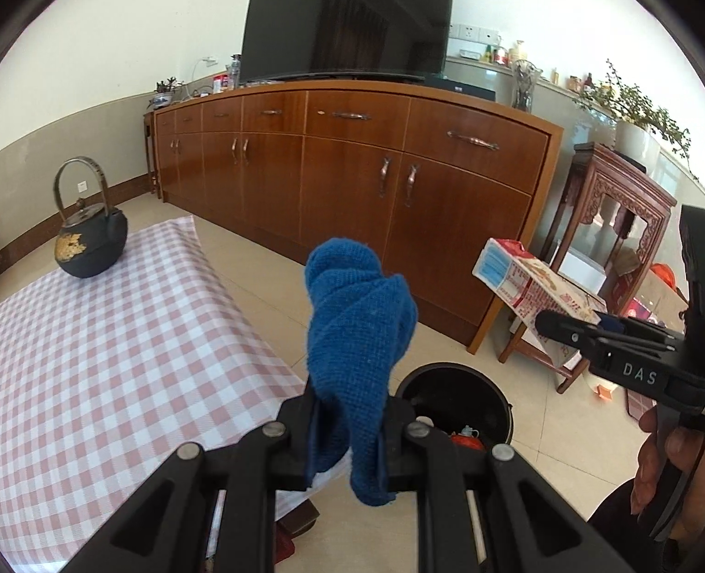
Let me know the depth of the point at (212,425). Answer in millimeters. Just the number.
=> 179
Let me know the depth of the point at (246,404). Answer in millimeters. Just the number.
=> 198
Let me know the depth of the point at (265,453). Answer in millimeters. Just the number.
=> 61
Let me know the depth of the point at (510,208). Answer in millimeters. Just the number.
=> 640
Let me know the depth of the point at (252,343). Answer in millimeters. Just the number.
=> 274
